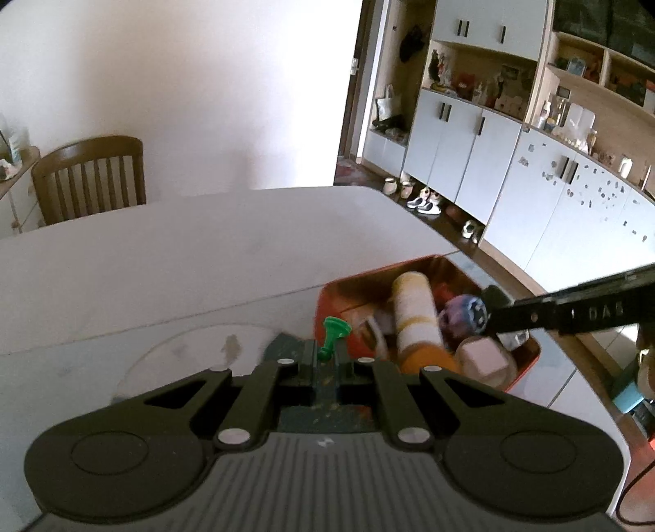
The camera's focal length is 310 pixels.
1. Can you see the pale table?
yes
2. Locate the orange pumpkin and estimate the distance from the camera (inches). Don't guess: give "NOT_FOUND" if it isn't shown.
NOT_FOUND
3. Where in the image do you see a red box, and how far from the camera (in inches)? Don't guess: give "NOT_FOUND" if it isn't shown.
[369, 279], 13.0 in
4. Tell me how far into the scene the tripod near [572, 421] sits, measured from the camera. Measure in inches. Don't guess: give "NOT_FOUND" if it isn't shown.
NOT_FOUND
